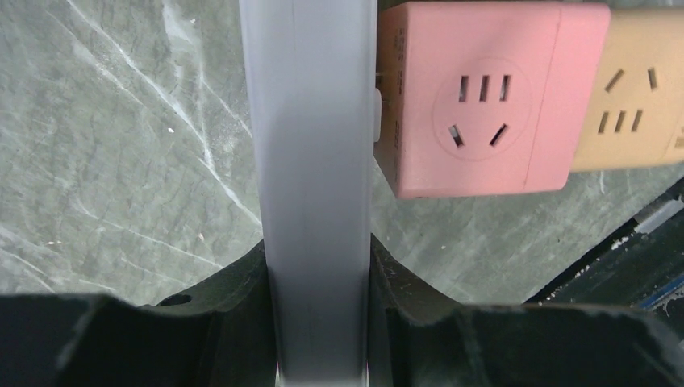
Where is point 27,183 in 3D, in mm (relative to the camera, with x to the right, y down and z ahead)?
(-162, -6, 178)

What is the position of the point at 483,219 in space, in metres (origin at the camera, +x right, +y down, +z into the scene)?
(0.085, 0.014, 0.207)

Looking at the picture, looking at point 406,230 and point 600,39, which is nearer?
point 600,39

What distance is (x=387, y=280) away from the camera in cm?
9.1

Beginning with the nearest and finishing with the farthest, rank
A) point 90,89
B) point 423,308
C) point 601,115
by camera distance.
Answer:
point 423,308, point 601,115, point 90,89

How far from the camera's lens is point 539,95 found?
0.10 metres

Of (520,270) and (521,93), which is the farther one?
(520,270)

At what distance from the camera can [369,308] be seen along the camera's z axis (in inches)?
4.31

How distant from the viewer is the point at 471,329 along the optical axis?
0.114 ft

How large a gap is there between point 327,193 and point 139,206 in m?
0.14

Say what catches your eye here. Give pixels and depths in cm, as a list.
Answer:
- white power strip (310, 121): 8.4 cm
- pink cube (484, 97): 10.5 cm

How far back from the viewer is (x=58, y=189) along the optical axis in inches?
7.12

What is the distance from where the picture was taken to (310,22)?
0.247 ft

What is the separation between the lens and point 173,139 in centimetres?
17.3

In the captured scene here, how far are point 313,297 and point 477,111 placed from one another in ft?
0.24

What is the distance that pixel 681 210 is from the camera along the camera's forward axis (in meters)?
0.21

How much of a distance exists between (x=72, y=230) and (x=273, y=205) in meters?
0.17

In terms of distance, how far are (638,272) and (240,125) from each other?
270 millimetres
